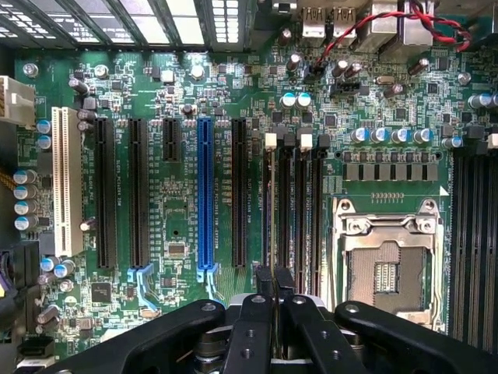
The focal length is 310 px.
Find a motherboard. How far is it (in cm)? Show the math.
Pixel: (182, 171)
Edge pixels: (24, 205), (452, 176)
Size in pixels = √((452 − 24)² + (205 − 176)²) = 429 px
True size ≈ 26.7 cm
Distance = focal length × true size ÷ size in pixels = 310 × 26.7 ÷ 429 = 19.3 cm
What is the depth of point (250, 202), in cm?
19.3
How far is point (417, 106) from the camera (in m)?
0.20
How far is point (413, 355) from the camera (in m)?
0.08
